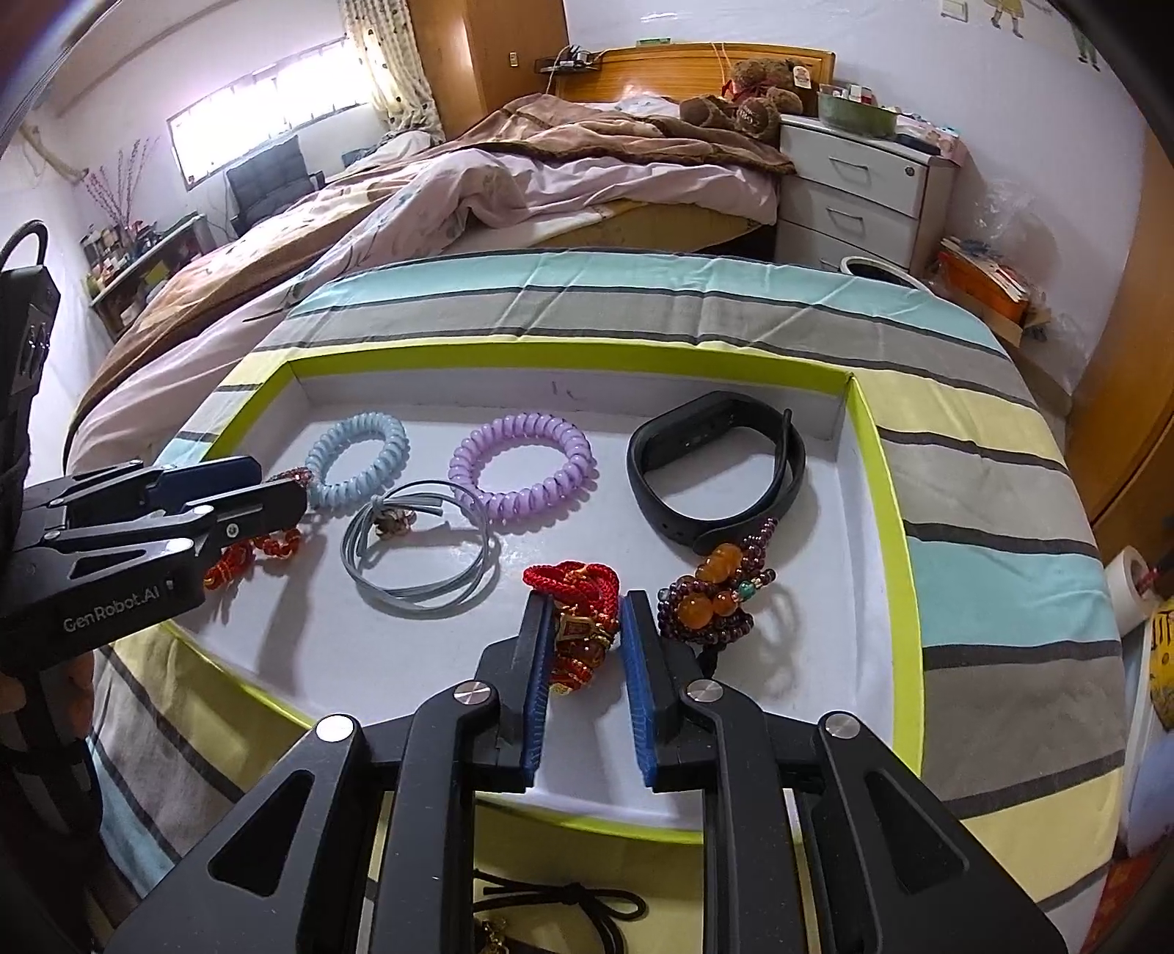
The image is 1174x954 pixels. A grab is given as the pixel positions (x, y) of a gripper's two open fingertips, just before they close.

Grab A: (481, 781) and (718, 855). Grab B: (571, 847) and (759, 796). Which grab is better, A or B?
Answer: A

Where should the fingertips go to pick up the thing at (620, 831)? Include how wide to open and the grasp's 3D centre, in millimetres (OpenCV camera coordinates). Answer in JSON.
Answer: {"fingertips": [[588, 865], [608, 771]], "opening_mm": 26, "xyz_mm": [4, 79, 89]}

